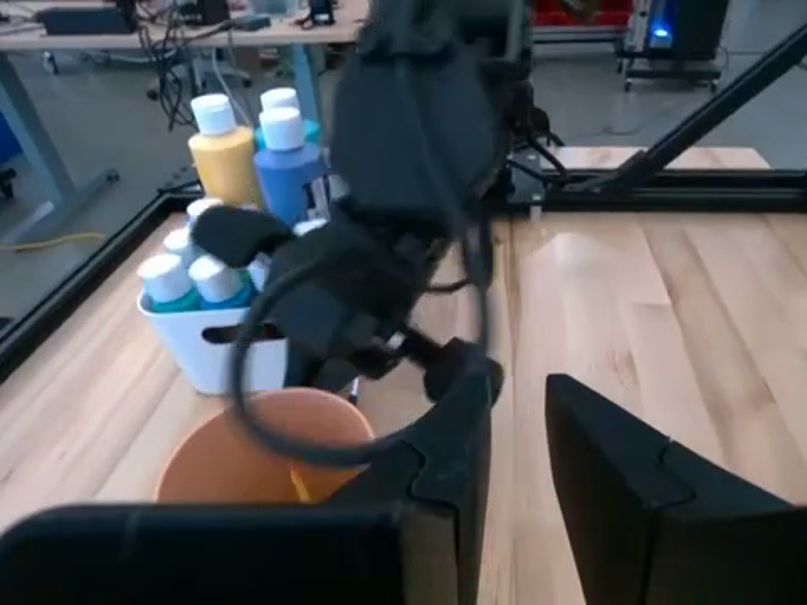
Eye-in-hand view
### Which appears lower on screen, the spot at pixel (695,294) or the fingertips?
The fingertips are lower in the picture.

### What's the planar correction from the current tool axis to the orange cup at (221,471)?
You'd move 10.6 cm left and 7.5 cm down.

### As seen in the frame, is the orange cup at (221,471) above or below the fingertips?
The orange cup at (221,471) appears below the fingertips in the frame.

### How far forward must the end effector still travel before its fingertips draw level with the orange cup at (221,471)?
7.7 cm along the approach axis.

